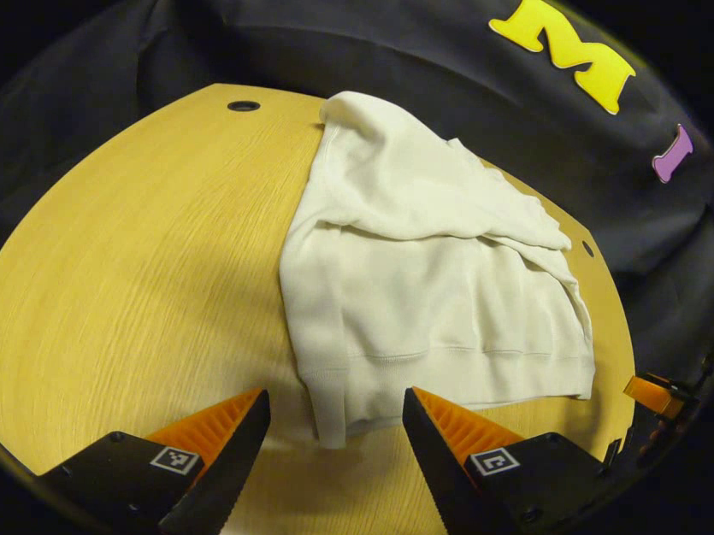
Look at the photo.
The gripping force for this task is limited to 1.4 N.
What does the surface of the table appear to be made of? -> Wood or wood-grain laminate
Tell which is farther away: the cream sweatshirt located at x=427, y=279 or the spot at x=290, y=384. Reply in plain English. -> the cream sweatshirt located at x=427, y=279
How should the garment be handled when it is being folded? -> It should be grasped gently by an edge and moved slowly so that the fabric does not bunch up.
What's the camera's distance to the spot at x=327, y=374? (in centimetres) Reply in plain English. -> Depth: 14.8 centimeters.
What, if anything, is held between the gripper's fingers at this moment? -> The gripper is not holding anything between its fingers.
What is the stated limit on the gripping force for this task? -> 1.4 N
